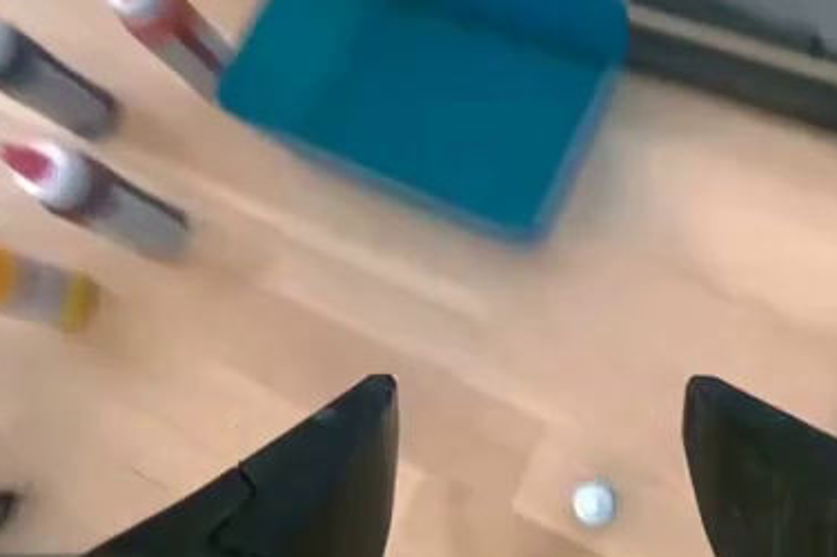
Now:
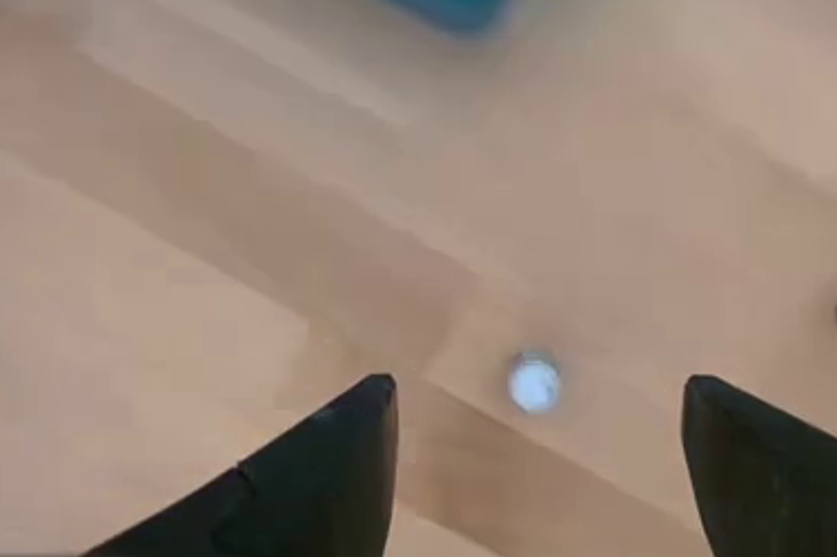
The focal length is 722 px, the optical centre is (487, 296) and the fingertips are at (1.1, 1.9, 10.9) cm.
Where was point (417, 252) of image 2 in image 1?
[500, 409]
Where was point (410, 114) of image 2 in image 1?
[494, 309]
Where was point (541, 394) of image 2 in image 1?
[597, 508]
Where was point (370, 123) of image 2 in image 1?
[464, 318]
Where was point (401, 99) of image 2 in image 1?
[485, 298]
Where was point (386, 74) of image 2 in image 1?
[474, 282]
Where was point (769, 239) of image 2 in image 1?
[776, 375]
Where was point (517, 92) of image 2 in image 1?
[568, 284]
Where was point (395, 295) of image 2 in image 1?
[485, 443]
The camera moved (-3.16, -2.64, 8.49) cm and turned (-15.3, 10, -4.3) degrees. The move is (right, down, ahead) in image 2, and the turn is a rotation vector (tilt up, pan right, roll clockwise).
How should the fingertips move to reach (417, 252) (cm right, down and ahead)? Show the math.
Match in image 1: (500, 409)
Lens distortion: small
Without the rotation = (500, 409) rotated by (15.3, -10, 4.3) degrees = (371, 211)
Shift in x = 371 - 417 = -46 px
Pixels from centre = 371 - 487 = -116 px
Depth = (focal length * move right - pixels from centre * move ahead) / shift = (722 * (-3.16) - (-116) * 8.49) / (-46) = (-2281.52 - (-984.84)) / (-46) = -1296.68 / (-46) = 28.2 cm
Right of the camera = (x - centre x) * depth / focal length = (417 - 487) * 28.2 / 722 = -2.7 cm
Down from the camera = (y - centre y) * depth / focal length = (252 - 296) * 28.2 / 722 = -1.7 cm
From the fingertips = (right, down, depth) - fingertips = (-2.7, -1.7, 28.2) - (1.1, 1.9, 10.9) = (-3.8, -3.6, 17.3) cm
Is that point where the fingertips would close? no
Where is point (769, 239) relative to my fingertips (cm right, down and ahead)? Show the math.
Match in image 1: (776, 375)
Lens distortion: small
Without the rotation = (776, 375) rotated by (15.3, -10, 4.3) degrees = (639, 198)
Shift in x = 639 - 769 = -130 px
Pixels from centre = 639 - 487 = 152 px
Depth = (focal length * move right - pixels from centre * move ahead) / shift = (722 * (-3.16) - 152 * 8.49) / (-130) = (-2281.52 - 1290.48) / (-130) = -3572 / (-130) = 27.5 cm
Right of the camera = (x - centre x) * depth / focal length = (769 - 487) * 27.5 / 722 = 10.7 cm
Down from the camera = (y - centre y) * depth / focal length = (239 - 296) * 27.5 / 722 = -2.2 cm
From the fingertips = (right, down, depth) - fingertips = (10.7, -2.2, 27.5) - (1.1, 1.9, 10.9) = (9.6, -4.1, 16.6) cm
Is that point where the fingertips would close? no
